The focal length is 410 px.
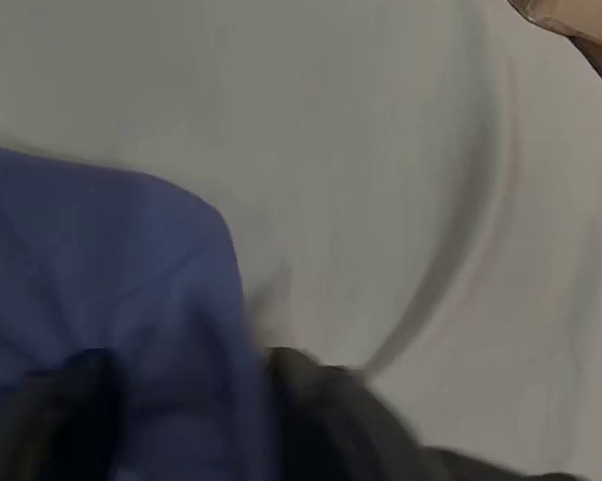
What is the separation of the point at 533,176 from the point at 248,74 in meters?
0.143

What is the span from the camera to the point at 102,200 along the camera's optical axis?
115mm

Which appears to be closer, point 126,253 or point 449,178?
point 126,253

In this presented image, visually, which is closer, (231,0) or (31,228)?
(31,228)

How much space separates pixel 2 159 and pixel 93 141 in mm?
33

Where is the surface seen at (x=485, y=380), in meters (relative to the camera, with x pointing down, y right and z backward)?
(0.049, 0.066, -0.132)

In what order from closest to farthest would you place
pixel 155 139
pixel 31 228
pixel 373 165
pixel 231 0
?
pixel 31 228 → pixel 155 139 → pixel 373 165 → pixel 231 0

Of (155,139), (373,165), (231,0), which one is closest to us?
(155,139)

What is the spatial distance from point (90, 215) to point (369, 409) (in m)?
0.095

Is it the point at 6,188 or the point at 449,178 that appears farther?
the point at 449,178

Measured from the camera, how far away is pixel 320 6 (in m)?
0.194

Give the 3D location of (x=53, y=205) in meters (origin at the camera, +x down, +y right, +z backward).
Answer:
(-0.010, -0.077, -0.110)

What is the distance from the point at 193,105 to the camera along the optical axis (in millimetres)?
144

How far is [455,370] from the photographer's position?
130 millimetres

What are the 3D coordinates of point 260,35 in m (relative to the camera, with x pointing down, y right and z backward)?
(-0.094, -0.015, -0.171)

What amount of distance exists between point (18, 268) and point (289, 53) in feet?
0.468

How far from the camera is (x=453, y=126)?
17.8cm

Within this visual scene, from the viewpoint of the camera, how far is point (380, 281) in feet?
0.444

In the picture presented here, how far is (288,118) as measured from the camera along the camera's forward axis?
0.153 meters

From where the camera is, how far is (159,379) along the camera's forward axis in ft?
0.341

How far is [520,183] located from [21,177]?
206mm

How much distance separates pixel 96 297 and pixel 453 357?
116 millimetres

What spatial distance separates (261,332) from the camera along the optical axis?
11.8cm
